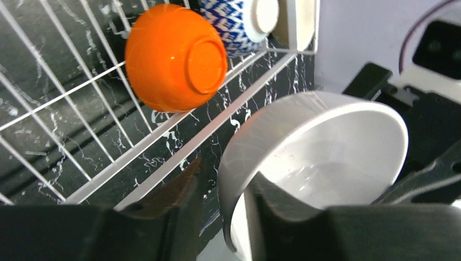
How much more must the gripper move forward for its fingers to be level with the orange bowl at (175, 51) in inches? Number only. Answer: 4.4
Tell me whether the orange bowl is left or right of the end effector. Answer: left
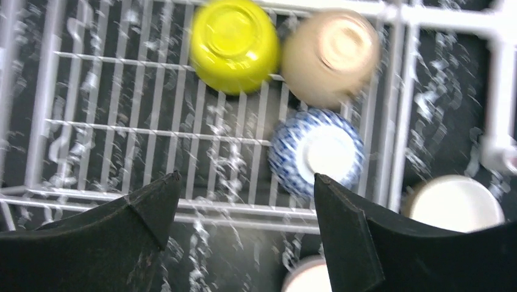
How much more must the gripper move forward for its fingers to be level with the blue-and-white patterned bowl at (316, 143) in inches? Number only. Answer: 4.0
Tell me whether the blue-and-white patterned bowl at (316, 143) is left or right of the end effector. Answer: right
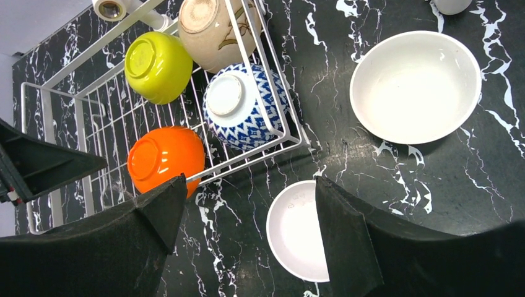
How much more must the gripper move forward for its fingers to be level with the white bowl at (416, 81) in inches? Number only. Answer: 6.7
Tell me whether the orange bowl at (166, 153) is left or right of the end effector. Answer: left
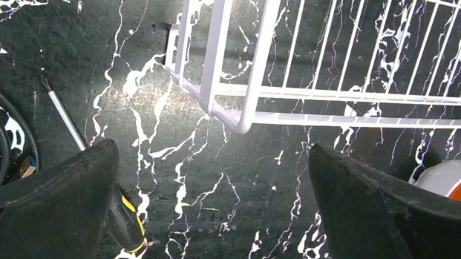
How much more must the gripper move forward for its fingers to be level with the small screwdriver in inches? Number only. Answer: 0.4
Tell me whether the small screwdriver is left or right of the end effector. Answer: left
